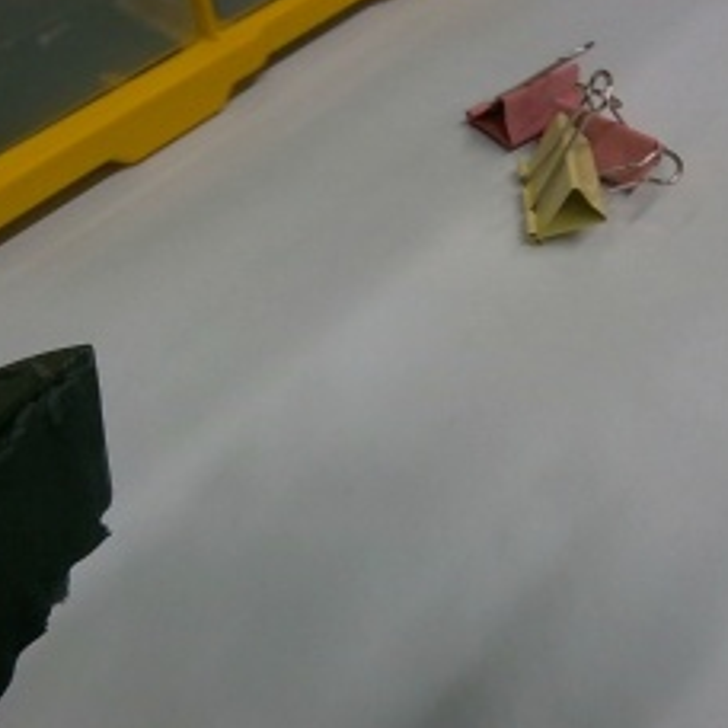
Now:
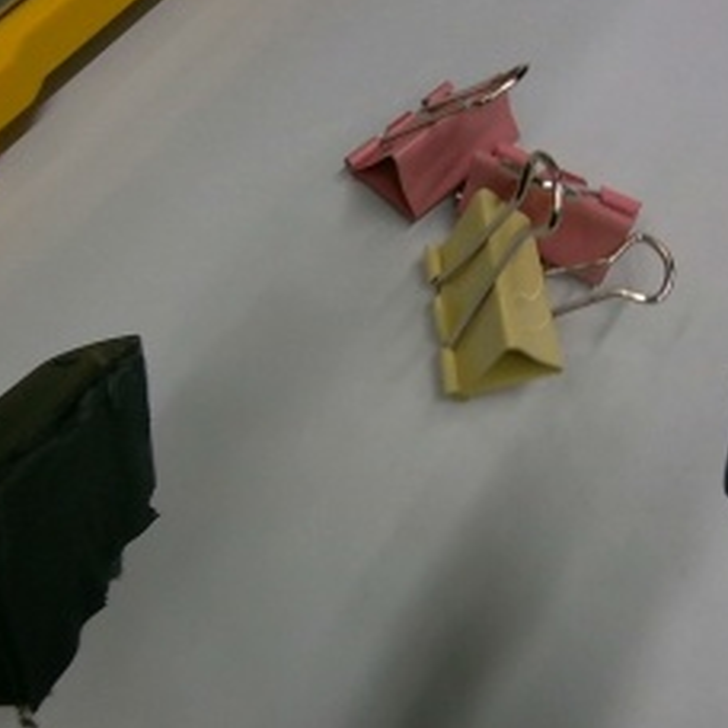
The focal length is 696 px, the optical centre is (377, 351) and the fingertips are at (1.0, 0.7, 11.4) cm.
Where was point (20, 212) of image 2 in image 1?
[244, 129]
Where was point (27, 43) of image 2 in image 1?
[267, 27]
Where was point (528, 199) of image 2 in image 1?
[589, 125]
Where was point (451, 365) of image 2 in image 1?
[532, 219]
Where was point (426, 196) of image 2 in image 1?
[521, 131]
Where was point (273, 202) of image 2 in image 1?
[414, 137]
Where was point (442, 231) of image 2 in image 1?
[530, 154]
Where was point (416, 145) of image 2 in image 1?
[518, 96]
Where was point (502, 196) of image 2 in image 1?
[572, 115]
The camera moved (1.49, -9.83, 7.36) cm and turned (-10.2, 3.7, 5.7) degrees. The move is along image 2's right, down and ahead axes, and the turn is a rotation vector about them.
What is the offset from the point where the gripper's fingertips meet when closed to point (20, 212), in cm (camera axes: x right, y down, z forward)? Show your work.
Same point in image 1: (244, 129)
Lens distortion: small
With the camera's turn undone = (244, 129) rotated by (10.2, -3.7, -5.7) degrees = (154, -4)
Parallax in y = -4 − 212 = -216 px
Pixels from centre = -4 − 351 = -355 px
Depth = (focal length × move down − pixels from centre × move ahead) / parallax = (696 × (-9.83) − (-355) × 7.36) / (-216) = (-6841.68 − (-2612.8)) / (-216) = -4228.88 / (-216) = 19.6 cm
Right of the camera = (x − centre x) × depth / focal length = (20 − 377) × 19.6 / 696 = -10.1 cm
Down from the camera = (y − centre y) × depth / focal length = (212 − 351) × 19.6 / 696 = -3.9 cm
Offset = (right, down, depth) − fingertips = (-10.1, -3.9, 19.6) − (1.0, 0.7, 11.4) = (-11.1, -4.6, 8.2) cm
Is that point where the fingertips would close? no
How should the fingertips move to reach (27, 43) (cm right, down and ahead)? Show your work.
Same point in image 1: (267, 27)
Lens distortion: small
With the camera's turn undone = (267, 27) rotated by (10.2, -3.7, -5.7) degrees = (163, -128)
Parallax in y = -128 − 43 = -171 px
Pixels from centre = -128 − 351 = -479 px
Depth = (focal length × move down − pixels from centre × move ahead) / parallax = (696 × (-9.83) − (-479) × 7.36) / (-171) = (-6841.68 − (-3525.44)) / (-171) = -3316.24 / (-171) = 19.4 cm
Right of the camera ≈ -9.9 cm
Down from the camera ≈ -8.7 cm
Offset = (right, down, depth) − fingertips = (-9.9, -8.7, 19.4) − (1.0, 0.7, 11.4) = (-10.9, -9.4, 8.0) cm
Is that point where the fingertips would close? no
